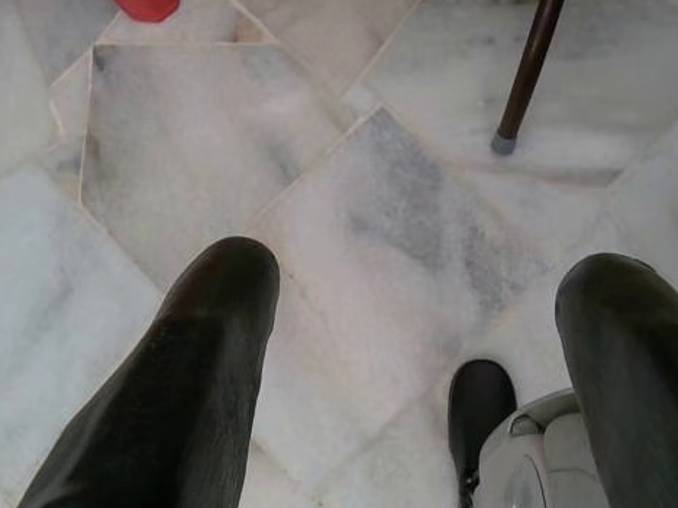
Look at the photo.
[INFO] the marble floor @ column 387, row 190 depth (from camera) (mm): 668
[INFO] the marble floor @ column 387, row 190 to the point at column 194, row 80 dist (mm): 278
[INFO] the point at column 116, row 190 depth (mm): 725
